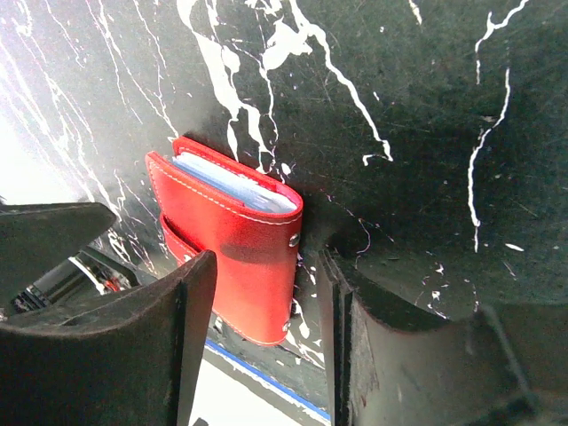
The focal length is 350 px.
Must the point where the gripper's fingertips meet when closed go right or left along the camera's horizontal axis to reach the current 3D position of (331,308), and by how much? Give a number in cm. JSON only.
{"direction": "right", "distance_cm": 2.3}

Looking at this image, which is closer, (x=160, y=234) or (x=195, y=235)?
(x=195, y=235)

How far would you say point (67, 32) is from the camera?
168 millimetres

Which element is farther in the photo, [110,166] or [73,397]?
[110,166]

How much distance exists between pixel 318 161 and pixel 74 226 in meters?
0.122

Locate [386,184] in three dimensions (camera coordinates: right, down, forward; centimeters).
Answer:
(3.3, -1.0, 11.2)

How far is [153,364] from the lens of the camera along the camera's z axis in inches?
2.86

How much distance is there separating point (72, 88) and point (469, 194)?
212 millimetres

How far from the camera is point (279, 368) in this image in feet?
0.899

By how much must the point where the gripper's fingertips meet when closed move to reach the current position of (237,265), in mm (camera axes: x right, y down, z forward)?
(-13, 5, 5)

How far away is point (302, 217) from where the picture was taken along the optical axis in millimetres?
146

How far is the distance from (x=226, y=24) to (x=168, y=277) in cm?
8.3

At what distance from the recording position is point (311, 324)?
0.196 meters

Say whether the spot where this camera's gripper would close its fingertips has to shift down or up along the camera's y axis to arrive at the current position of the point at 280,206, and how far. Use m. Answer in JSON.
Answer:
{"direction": "up", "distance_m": 0.021}

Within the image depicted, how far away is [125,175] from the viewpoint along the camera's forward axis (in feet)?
0.736

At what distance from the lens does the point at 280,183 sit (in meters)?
0.141

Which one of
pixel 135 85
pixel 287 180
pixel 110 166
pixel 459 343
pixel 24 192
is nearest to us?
pixel 459 343

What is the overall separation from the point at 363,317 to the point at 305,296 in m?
0.109

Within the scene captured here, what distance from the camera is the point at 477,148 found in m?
0.090

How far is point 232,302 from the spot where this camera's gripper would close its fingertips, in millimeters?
46

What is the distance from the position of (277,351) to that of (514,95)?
0.738ft

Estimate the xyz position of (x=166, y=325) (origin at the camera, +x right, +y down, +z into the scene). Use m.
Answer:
(-0.028, 0.025, 0.081)

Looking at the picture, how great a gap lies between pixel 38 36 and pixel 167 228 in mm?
127

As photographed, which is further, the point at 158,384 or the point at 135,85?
the point at 135,85

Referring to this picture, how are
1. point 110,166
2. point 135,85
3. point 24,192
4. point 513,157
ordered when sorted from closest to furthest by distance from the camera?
1. point 513,157
2. point 135,85
3. point 110,166
4. point 24,192

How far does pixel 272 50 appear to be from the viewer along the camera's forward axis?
4.25 inches

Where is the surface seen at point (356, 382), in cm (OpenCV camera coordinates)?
(1.7, 3.8, 8.0)
